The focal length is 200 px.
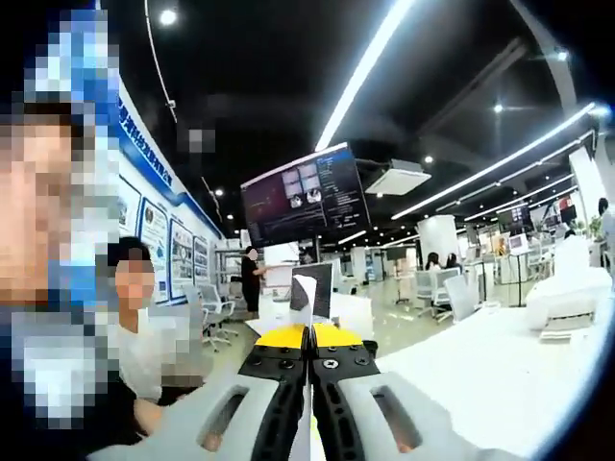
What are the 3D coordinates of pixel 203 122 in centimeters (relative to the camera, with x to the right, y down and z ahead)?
(-132.0, -139.4, 201.7)

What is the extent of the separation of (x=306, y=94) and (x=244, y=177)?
201.5cm

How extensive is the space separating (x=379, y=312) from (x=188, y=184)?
4610 millimetres

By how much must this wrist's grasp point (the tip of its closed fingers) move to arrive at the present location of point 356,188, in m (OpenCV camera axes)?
(0.173, -0.227, 0.625)

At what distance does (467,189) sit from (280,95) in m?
5.062

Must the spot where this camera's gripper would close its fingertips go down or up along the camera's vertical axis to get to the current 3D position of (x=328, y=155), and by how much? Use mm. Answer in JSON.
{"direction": "up", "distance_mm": 375}

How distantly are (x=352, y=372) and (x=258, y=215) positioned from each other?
959mm

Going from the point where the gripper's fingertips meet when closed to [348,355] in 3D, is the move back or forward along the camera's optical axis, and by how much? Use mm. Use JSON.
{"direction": "back", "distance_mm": 55}

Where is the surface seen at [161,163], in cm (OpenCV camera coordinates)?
(-175.4, -83.4, 185.5)

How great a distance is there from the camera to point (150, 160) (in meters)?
1.566

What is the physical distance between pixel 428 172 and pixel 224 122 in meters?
3.636

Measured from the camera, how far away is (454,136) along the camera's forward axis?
2329 millimetres

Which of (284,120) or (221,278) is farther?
(221,278)

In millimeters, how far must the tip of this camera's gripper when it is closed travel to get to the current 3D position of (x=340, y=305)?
2009

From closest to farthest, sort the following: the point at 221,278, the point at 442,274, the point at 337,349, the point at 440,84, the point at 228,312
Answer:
1. the point at 337,349
2. the point at 440,84
3. the point at 442,274
4. the point at 228,312
5. the point at 221,278

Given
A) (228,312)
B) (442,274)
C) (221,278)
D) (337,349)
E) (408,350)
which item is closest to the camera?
(337,349)

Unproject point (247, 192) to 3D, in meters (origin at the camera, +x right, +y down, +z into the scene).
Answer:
(-0.311, -0.208, 0.990)

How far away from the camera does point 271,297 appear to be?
3005 millimetres

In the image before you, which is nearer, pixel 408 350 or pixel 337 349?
pixel 337 349

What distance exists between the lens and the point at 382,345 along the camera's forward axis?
2306 millimetres

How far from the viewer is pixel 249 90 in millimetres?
1726

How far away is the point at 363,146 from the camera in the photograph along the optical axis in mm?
2807

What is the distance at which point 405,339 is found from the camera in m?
2.322

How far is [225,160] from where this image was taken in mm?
2913

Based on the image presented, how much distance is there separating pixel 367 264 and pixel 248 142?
13.291 feet

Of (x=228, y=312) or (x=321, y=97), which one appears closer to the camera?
(x=321, y=97)

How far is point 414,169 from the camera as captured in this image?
9.547 feet
